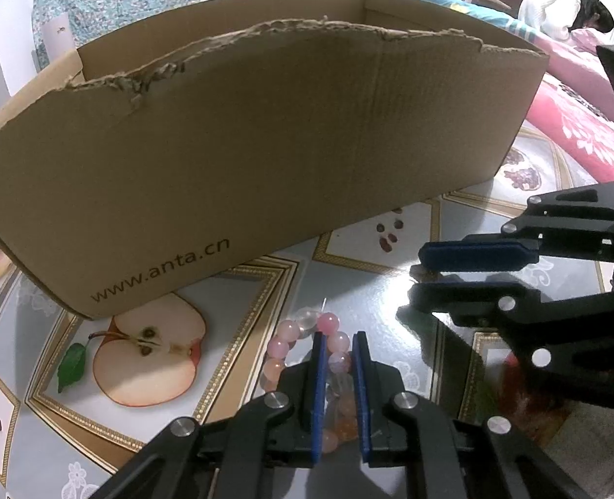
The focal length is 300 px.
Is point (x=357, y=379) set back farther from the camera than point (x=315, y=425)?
yes
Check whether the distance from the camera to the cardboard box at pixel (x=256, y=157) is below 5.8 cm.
no
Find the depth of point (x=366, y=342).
10.8 cm
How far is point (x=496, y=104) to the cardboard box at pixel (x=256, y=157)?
13.6 cm
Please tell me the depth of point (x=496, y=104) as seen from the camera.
13.1 cm
